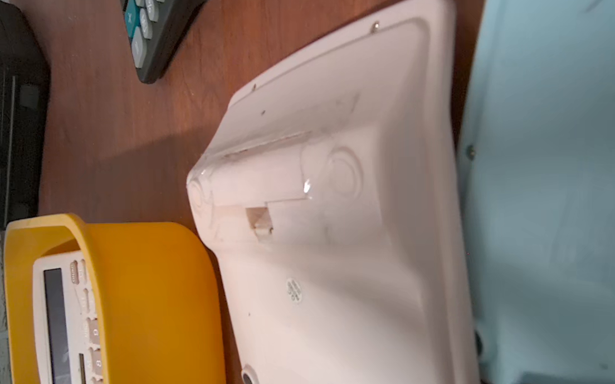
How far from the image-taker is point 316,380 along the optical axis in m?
0.126

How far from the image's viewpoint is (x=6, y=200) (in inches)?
19.62

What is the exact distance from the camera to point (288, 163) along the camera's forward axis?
10.7cm

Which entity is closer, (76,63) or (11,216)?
(76,63)

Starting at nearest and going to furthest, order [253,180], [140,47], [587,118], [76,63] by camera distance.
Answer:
[587,118]
[253,180]
[140,47]
[76,63]

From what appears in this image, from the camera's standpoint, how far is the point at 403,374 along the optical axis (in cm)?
9.5

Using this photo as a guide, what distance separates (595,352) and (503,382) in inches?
0.95

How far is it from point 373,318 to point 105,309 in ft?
0.414

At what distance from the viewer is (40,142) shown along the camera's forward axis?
48.0cm

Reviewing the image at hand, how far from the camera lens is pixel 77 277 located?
0.906ft

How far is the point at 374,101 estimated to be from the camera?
93 millimetres

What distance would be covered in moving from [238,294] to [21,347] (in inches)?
10.00

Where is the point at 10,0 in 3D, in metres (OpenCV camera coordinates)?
(-0.437, -0.265, 0.582)

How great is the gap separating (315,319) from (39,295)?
274 millimetres

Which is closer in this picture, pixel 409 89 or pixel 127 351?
pixel 409 89

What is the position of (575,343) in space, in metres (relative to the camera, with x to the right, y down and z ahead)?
(0.057, 0.030, 0.076)

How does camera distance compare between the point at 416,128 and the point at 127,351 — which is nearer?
the point at 416,128

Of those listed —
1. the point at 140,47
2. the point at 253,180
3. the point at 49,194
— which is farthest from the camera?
the point at 49,194

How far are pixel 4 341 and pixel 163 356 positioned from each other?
674 millimetres

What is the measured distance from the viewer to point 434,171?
0.283 ft

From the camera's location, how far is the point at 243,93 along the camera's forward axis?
0.521ft

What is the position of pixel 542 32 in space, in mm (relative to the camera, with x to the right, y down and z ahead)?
(48, -30, 74)
